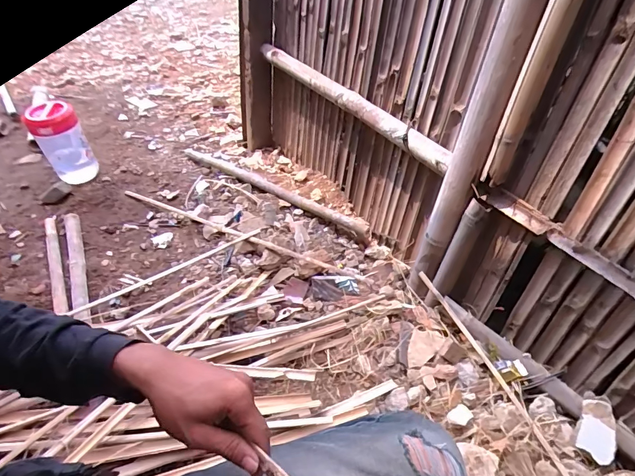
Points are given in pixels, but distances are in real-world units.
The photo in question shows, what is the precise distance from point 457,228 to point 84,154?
137.2 cm

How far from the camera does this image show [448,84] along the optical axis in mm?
908

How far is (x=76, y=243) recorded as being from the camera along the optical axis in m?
1.22

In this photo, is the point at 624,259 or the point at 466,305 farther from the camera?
the point at 466,305

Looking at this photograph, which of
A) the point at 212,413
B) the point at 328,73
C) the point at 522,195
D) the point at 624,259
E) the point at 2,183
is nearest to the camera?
the point at 212,413

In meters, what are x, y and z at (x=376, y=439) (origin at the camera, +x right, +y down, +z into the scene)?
(0.064, 0.216, 0.420)

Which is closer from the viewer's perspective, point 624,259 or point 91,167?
point 624,259

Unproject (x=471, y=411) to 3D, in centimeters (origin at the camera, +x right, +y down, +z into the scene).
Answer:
(33.1, 37.3, 84.2)

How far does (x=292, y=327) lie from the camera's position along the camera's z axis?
38.62 inches

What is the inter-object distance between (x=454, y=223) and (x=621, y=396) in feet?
1.58

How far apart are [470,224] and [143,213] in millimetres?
1091

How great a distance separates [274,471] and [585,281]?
0.75 m

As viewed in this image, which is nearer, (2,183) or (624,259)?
(624,259)

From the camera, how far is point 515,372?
871 mm

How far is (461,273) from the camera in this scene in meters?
1.01

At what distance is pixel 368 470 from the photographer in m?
0.39

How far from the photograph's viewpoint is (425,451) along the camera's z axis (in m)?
0.40

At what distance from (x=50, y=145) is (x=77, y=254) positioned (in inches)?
23.00

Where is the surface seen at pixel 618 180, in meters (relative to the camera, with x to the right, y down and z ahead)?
(0.536, -0.102, 0.700)

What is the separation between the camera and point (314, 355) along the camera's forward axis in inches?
38.45

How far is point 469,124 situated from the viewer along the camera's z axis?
0.83 metres

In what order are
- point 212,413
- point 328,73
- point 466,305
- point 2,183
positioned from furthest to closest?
point 2,183, point 328,73, point 466,305, point 212,413

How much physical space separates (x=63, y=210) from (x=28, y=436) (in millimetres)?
856
